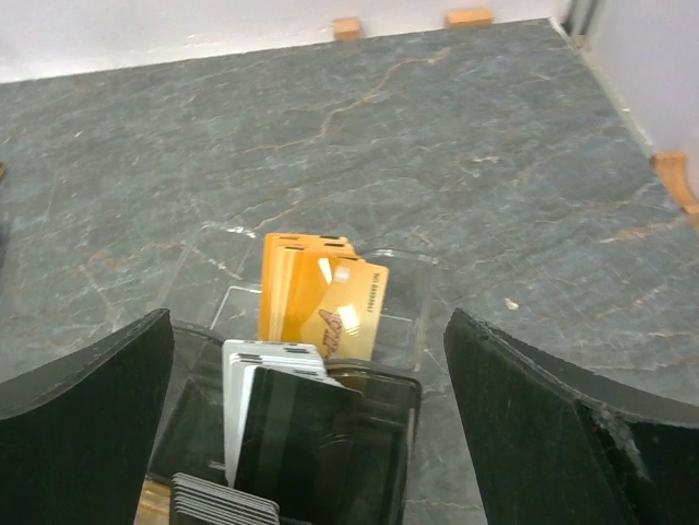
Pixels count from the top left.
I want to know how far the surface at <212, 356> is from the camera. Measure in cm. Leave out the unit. 28.9
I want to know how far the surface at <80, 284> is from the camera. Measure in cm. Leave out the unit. 37.0
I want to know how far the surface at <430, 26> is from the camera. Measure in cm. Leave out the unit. 57.9
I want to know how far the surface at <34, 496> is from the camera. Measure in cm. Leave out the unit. 7.1
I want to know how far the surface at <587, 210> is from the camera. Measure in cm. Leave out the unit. 38.9
